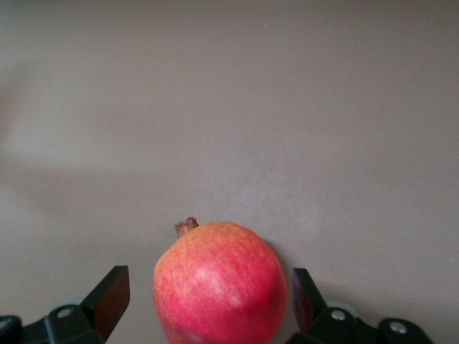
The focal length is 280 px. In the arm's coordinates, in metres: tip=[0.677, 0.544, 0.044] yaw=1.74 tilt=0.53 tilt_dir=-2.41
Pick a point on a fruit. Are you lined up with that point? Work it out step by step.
Fruit: at (220, 283)
Where the gripper would land: (213, 274)
Gap right in the picture ~ 0.013 m
Gap up in the picture ~ -0.004 m
Picture right, in the arm's axes = (cos(yaw), sin(yaw)) = (cos(1.74), sin(1.74)) = (-0.168, 0.986)
Picture up, in the arm's axes = (-sin(yaw), cos(yaw)) = (-0.986, -0.168)
Move = gap right * picture right + gap up * picture up = 0.013 * (-0.168, 0.986) + (-0.004) * (-0.986, -0.168) = (0.002, 0.013) m
New position = tip + move = (0.677, 0.544) + (0.002, 0.013) = (0.679, 0.557) m
Length of the move = sqrt(0.002**2 + 0.013**2) = 0.013 m
Lined up (within 0.02 m)? 0.013 < 0.02, so yes
